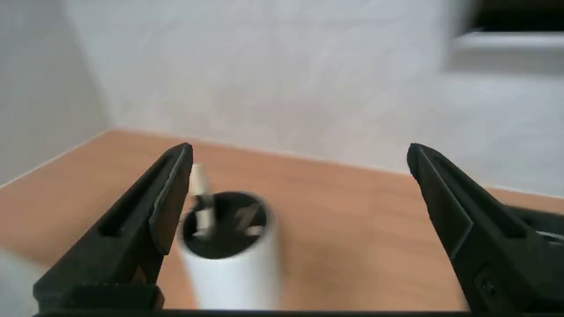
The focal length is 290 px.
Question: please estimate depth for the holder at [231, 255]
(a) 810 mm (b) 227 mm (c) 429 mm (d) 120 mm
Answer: (c)

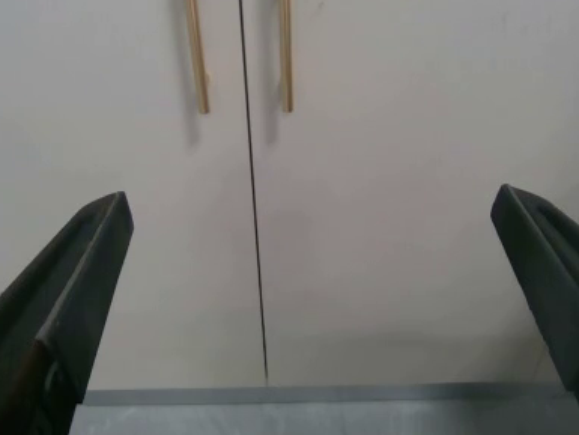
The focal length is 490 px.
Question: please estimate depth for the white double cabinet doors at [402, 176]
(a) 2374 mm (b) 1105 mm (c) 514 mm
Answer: (c)

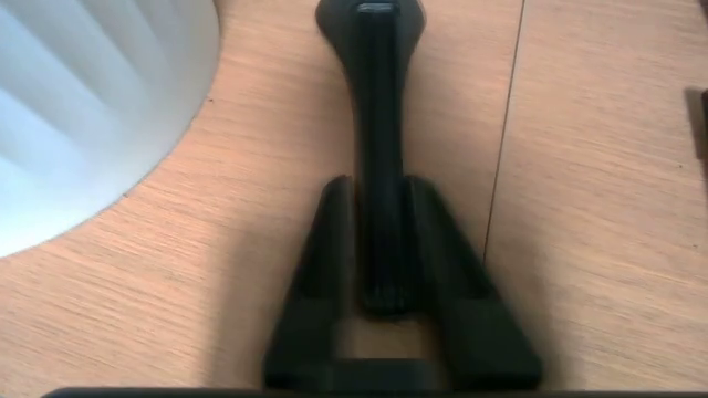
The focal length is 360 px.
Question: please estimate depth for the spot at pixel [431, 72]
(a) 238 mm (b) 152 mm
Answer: (b)

